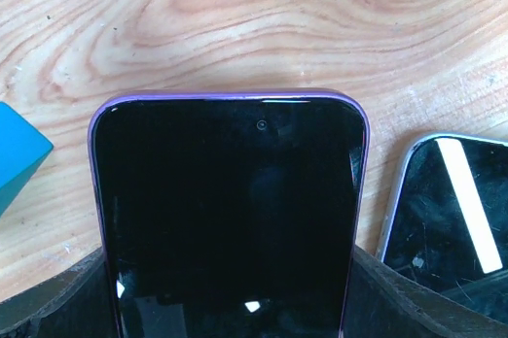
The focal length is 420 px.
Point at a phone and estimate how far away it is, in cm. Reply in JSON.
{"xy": [229, 169], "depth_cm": 11.0}
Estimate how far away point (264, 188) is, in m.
0.11
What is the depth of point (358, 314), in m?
0.12
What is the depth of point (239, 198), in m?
0.11
